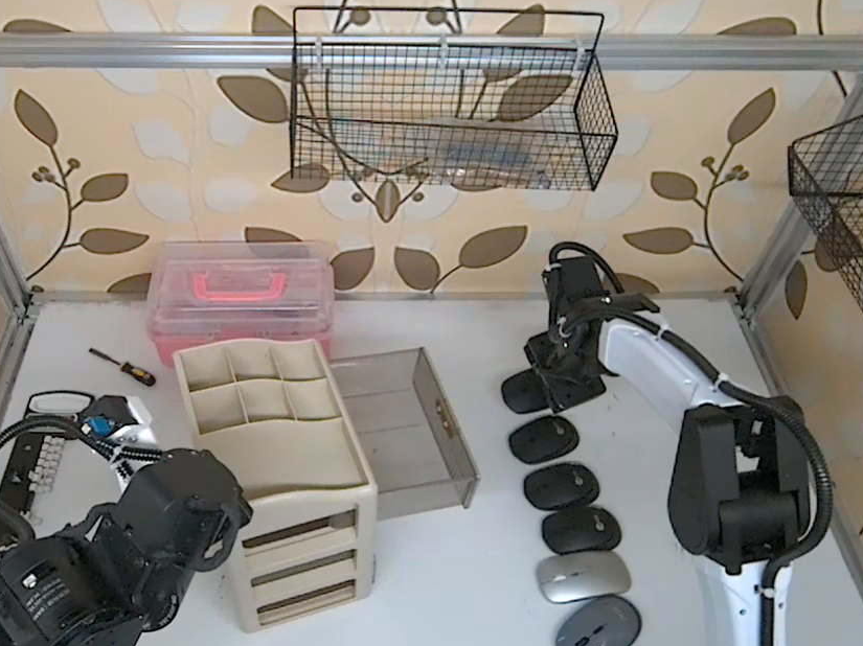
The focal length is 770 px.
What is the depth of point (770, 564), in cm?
62.8
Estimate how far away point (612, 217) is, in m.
1.152
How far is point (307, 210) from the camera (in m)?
1.141
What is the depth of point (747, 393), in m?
0.625
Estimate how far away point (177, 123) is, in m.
1.033
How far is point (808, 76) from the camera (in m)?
0.979
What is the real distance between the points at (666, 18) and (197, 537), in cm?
84.1
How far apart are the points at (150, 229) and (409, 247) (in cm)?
39.8
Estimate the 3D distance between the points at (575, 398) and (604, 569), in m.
0.210
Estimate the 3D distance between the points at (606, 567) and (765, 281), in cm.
58.7
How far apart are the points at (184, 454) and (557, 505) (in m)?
0.616
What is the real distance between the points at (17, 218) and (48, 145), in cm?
15.5
